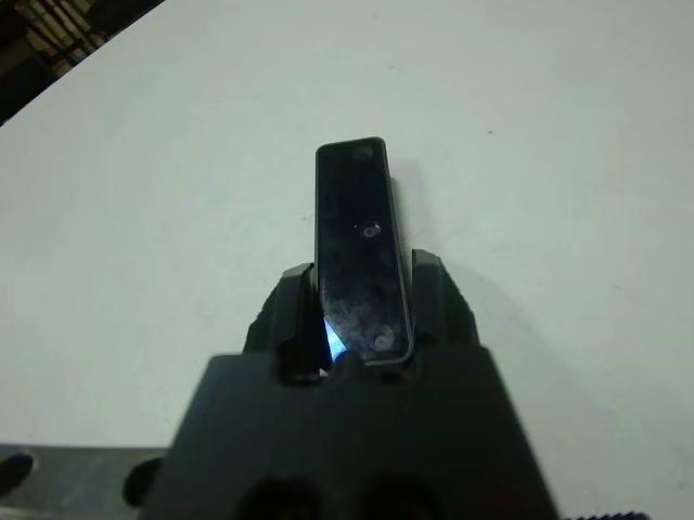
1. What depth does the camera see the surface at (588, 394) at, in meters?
Estimated at 0.085 meters.
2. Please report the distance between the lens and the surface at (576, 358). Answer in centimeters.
The depth is 8.9 centimeters.
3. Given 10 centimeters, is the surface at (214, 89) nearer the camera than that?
no
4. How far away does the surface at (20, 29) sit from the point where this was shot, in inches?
Its depth is about 58.0 inches.
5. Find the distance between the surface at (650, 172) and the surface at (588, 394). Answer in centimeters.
It's about 7.7 centimeters.
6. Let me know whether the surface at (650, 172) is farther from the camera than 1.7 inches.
yes
